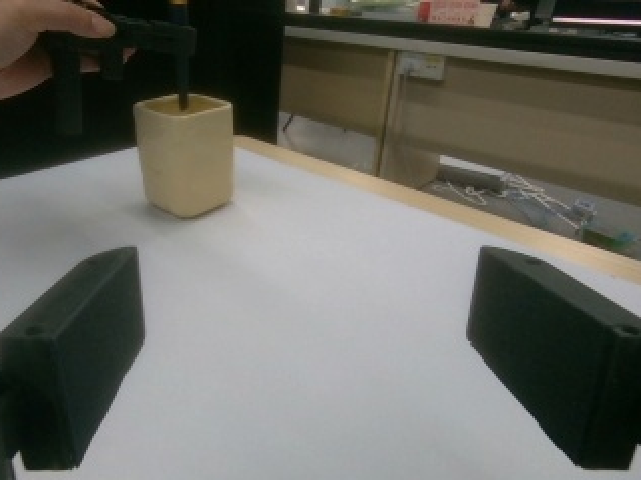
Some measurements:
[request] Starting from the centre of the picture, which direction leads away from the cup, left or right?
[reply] right
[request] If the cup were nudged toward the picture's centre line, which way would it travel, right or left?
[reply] right
